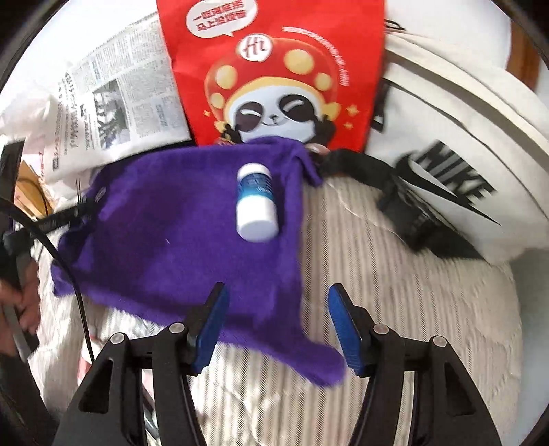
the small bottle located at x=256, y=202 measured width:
3.6 cm
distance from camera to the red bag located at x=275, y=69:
16.8 cm
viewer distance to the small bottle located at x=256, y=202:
18.6 cm
